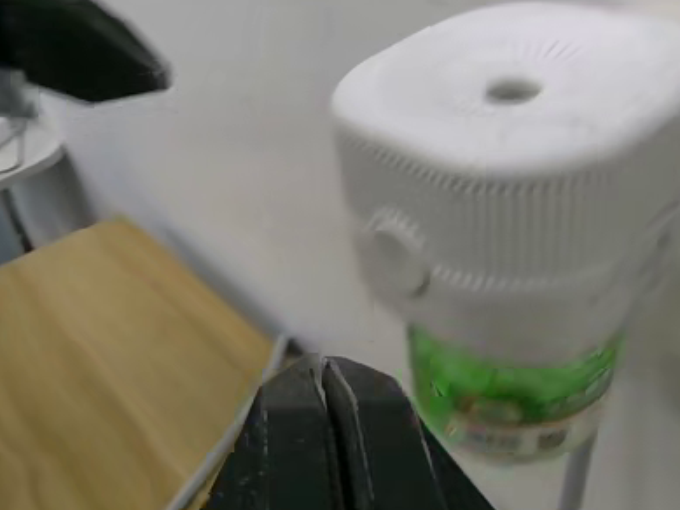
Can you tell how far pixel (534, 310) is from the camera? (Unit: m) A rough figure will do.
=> 0.12 metres
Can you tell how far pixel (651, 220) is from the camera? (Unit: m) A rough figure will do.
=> 0.12 metres
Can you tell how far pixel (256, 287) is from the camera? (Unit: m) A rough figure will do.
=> 0.48 metres
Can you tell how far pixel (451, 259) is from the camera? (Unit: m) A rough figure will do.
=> 0.12 metres
